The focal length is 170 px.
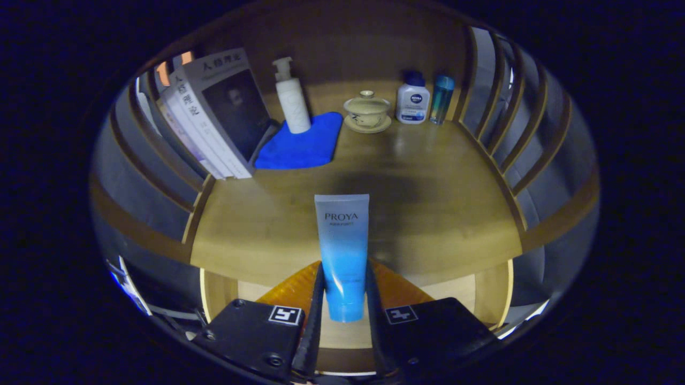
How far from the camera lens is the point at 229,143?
0.198 m

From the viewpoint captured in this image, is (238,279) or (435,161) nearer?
(238,279)

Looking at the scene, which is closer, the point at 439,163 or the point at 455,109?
the point at 439,163

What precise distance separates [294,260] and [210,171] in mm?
252

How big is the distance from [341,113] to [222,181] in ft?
0.939

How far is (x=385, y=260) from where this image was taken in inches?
6.65

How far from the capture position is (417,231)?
0.184 meters

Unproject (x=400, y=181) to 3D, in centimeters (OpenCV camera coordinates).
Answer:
(7.2, -2.1, 22.7)

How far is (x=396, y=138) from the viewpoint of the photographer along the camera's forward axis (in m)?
0.284

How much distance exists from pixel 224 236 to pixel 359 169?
0.767 feet

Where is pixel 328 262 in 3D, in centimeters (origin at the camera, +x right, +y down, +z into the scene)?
(-1.4, 5.6, 11.7)

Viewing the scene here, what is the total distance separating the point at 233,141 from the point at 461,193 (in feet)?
1.127

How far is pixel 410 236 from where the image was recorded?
18.1cm

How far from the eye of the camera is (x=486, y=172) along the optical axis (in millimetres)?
220

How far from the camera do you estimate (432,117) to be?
0.306 meters

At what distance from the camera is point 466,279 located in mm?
138

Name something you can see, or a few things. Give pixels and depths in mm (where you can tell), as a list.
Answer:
- open drawer (487, 294)
- desk (438, 177): 225 mm
- folded blue cloth (302, 144): 265 mm
- blue tube (342, 251): 116 mm

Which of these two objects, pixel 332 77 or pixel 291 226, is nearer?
pixel 291 226
